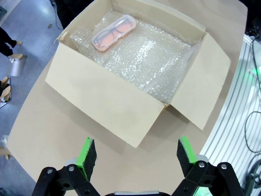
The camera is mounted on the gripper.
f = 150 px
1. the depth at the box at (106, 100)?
14.1 in
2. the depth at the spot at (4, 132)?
55.2 in
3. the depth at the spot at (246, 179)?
18.4 in
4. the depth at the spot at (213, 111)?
16.4 in
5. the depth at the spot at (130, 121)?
13.7 in
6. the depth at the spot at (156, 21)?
17.5 in
